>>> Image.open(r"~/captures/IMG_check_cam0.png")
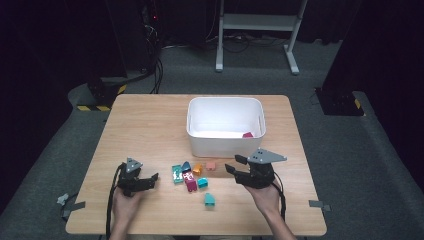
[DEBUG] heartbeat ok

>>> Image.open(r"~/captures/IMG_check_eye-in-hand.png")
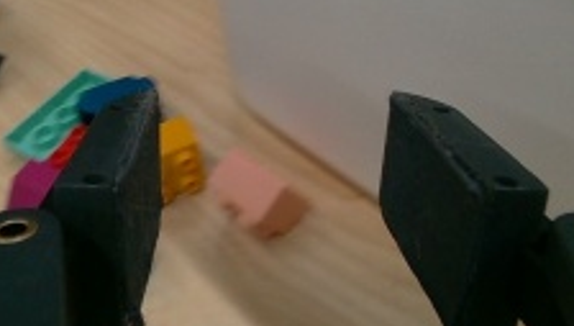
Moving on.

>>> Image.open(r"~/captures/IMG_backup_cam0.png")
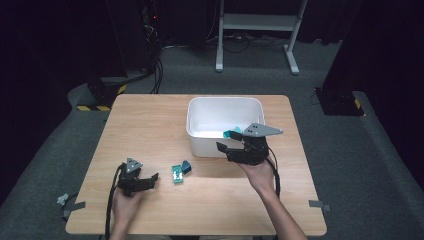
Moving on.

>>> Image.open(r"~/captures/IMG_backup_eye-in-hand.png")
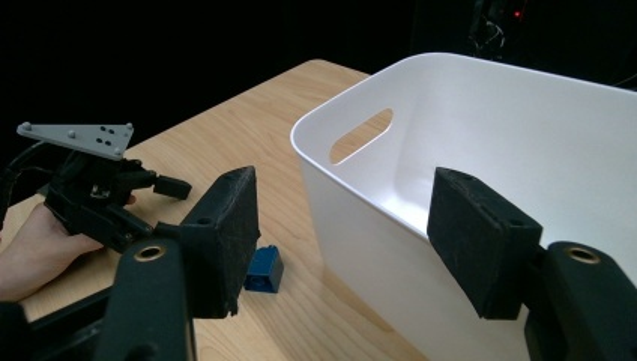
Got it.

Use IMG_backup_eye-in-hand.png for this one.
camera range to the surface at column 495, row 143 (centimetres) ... 29
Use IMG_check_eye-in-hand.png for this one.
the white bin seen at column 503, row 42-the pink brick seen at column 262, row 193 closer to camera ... white bin
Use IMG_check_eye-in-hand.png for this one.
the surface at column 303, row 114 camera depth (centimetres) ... 25
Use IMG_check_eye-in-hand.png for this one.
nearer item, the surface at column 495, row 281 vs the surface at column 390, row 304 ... surface at column 495, row 281
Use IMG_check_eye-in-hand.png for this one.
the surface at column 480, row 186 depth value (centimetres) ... 8
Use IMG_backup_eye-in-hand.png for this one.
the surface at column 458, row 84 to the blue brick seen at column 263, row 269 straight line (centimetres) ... 24
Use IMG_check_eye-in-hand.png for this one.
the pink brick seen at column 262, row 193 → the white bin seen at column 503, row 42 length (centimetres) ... 11
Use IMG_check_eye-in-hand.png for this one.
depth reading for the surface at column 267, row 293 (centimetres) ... 24
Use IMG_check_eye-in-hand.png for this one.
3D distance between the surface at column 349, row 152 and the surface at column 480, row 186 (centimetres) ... 16
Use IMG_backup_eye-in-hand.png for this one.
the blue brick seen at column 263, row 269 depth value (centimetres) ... 28
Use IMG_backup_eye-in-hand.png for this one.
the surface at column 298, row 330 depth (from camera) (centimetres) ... 27
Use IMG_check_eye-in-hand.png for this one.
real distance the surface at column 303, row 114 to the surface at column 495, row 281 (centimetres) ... 18
